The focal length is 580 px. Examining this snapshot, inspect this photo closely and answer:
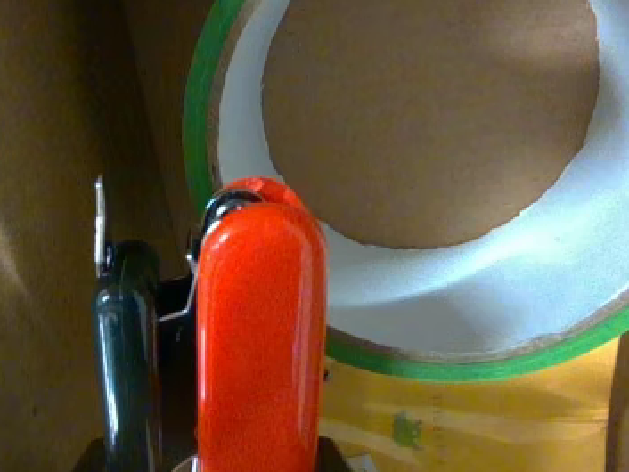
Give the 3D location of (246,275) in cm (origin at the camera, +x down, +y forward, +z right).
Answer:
(0.4, 6.4, -0.8)

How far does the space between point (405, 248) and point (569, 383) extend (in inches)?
2.31

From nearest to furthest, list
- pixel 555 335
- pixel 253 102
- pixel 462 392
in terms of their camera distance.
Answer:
1. pixel 555 335
2. pixel 253 102
3. pixel 462 392

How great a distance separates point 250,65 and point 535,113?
0.068 m

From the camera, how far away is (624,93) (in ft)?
0.436

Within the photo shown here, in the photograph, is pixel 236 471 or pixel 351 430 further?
pixel 351 430

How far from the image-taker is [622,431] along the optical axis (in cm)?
17.8

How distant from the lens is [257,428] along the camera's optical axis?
0.068m

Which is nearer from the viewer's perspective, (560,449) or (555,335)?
(555,335)

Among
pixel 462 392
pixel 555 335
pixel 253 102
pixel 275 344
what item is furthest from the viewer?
pixel 462 392

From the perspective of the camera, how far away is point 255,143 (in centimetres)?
14.3

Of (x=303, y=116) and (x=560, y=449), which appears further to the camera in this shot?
(x=560, y=449)

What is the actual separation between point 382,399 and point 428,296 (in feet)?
0.163

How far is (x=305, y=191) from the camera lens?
0.156 meters

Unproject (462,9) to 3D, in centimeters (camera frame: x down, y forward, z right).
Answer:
(-5.1, 13.8, 3.2)

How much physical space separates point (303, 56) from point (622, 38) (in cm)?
6.6

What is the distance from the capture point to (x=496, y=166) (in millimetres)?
151

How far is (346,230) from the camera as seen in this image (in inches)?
6.29

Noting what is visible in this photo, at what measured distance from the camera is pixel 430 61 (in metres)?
0.143

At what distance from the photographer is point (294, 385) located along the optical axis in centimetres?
6.8

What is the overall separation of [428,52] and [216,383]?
0.341 feet

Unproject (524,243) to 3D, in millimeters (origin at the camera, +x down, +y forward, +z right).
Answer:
(2, 146, 48)
